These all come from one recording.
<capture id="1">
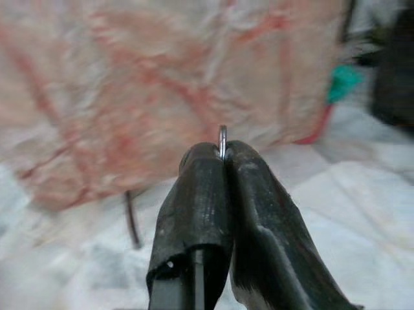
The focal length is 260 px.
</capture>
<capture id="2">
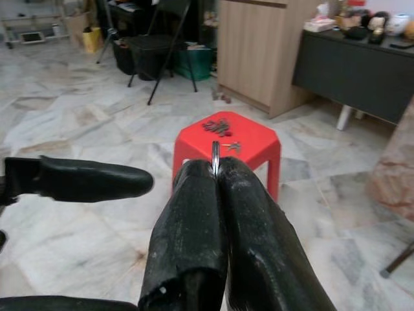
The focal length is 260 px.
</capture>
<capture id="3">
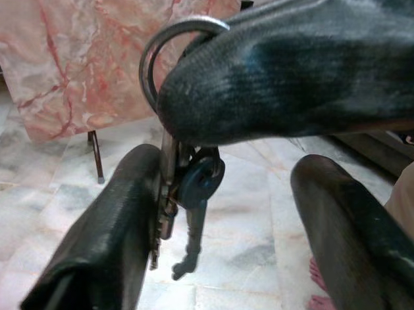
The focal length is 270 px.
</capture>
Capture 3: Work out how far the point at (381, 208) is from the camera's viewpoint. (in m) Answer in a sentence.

The point at (381, 208) lies at roughly 0.065 m from the camera.

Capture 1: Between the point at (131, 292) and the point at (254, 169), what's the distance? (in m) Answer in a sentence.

The distance from the point at (131, 292) to the point at (254, 169) is 0.853 m.

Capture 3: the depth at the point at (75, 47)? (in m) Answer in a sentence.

The distance between the lens and the point at (75, 47) is 0.815 m.

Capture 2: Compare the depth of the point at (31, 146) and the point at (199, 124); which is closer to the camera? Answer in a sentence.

When the point at (31, 146) and the point at (199, 124) are compared by distance to the camera, the closer is the point at (199, 124).

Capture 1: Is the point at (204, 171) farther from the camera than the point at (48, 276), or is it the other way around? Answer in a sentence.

For the point at (204, 171) versus the point at (48, 276), the deeper object is the point at (48, 276).

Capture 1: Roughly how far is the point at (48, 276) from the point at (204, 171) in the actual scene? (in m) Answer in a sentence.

Measured in 3D, the distance from the point at (48, 276) to the point at (204, 171) is 0.988 m.

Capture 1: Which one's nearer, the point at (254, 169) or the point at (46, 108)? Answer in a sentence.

Of the point at (46, 108) and the point at (254, 169), the one nearer the lens is the point at (254, 169).

